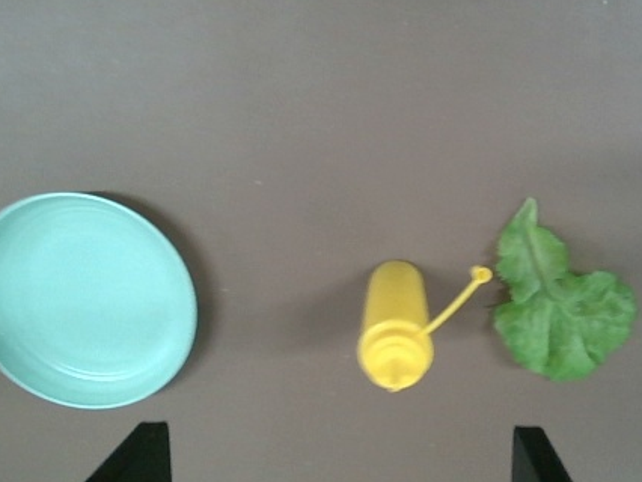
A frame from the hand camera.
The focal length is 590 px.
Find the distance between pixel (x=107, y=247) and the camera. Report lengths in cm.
Looks like 52.6 cm.
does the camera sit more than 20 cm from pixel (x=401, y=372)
yes
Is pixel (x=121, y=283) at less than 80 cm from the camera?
yes
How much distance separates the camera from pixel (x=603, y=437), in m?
0.533 m.
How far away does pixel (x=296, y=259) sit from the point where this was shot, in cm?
Maybe 51.8 cm.
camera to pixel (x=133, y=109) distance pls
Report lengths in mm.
The depth is 499 mm.
